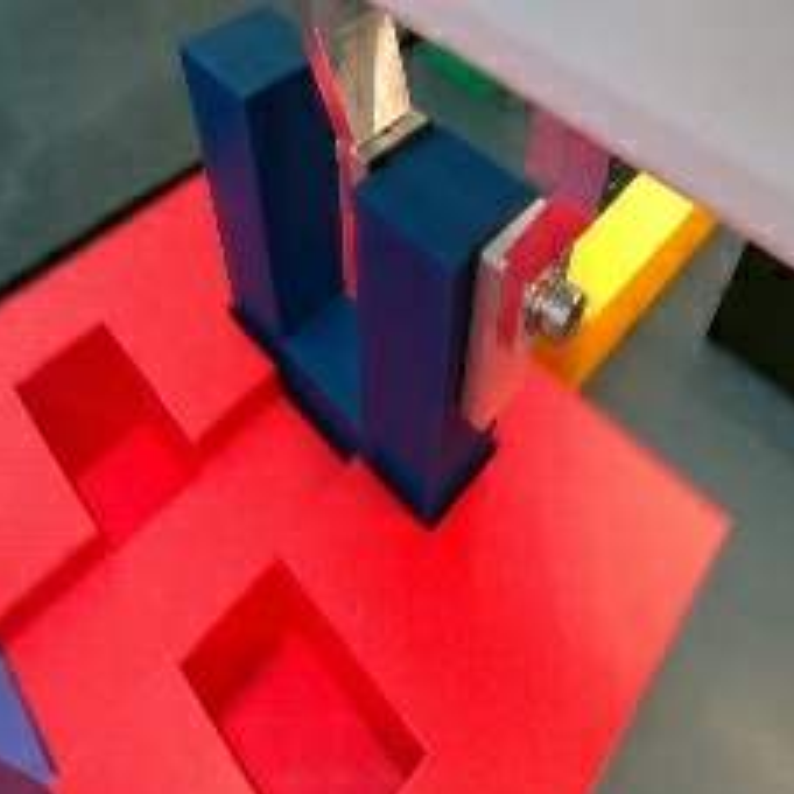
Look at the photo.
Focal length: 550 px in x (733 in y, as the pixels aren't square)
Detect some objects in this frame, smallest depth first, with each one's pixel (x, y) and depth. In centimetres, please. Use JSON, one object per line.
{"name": "yellow block", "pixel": [631, 253], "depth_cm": 24.3}
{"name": "green block", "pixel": [484, 85], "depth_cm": 37.4}

